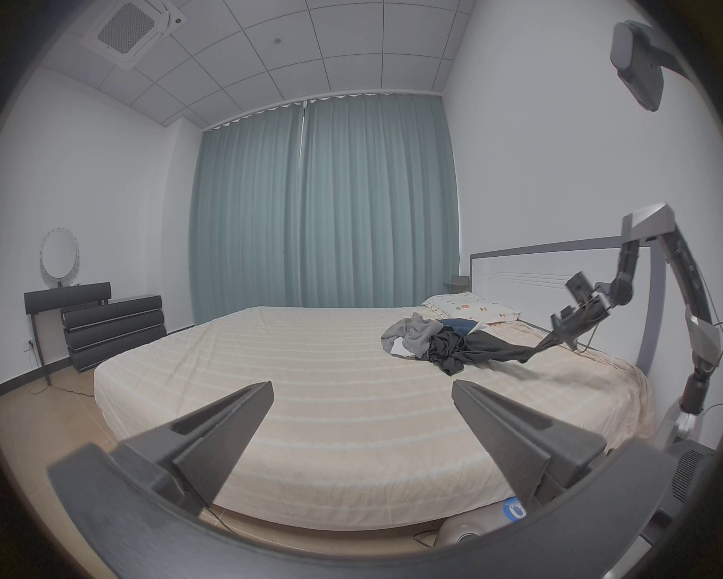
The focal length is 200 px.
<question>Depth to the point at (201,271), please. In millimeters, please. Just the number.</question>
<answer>2090</answer>
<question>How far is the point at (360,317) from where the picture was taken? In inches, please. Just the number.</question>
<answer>54.5</answer>
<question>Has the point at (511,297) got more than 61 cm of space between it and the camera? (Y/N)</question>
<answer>Y</answer>
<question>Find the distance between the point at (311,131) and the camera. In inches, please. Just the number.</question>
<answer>72.8</answer>
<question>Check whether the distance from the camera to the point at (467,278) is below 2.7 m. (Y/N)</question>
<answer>Y</answer>
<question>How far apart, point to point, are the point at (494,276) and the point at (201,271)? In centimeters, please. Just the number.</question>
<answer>312.9</answer>
